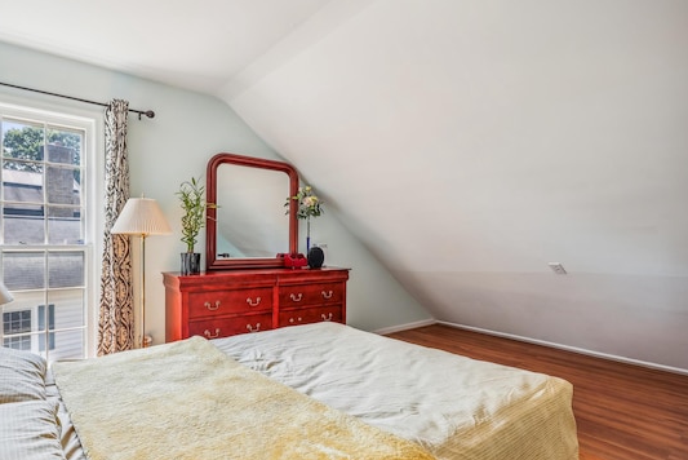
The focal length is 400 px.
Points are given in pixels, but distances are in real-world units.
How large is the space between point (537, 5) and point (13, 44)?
10.8ft

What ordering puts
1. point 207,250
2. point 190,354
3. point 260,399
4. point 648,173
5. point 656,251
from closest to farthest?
point 260,399
point 190,354
point 648,173
point 656,251
point 207,250

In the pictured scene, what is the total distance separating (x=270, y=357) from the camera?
1.80m

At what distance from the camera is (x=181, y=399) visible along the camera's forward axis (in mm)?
1276

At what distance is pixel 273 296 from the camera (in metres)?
3.34

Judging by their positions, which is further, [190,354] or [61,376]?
[190,354]

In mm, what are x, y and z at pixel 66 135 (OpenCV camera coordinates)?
(-2143, -728, 2993)

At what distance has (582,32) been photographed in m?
2.00

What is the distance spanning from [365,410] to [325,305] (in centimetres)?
244

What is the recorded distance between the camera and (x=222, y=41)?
2705 mm

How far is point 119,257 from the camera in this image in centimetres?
291

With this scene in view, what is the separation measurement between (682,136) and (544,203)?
2.91 feet

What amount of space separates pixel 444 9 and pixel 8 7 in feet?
8.16

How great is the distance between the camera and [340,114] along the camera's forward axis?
3210 millimetres

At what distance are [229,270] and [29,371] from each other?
2220 mm

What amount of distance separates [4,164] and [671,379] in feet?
18.3

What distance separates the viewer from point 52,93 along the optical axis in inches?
110

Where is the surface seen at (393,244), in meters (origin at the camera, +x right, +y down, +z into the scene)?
(0.54, 0.17, 4.42)

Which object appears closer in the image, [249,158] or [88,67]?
[88,67]

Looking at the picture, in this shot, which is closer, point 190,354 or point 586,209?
point 190,354

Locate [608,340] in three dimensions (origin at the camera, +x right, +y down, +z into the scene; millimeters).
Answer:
(2532, 1066, 3860)

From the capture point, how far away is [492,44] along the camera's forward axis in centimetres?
223

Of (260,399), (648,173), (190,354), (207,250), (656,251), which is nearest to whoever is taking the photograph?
(260,399)
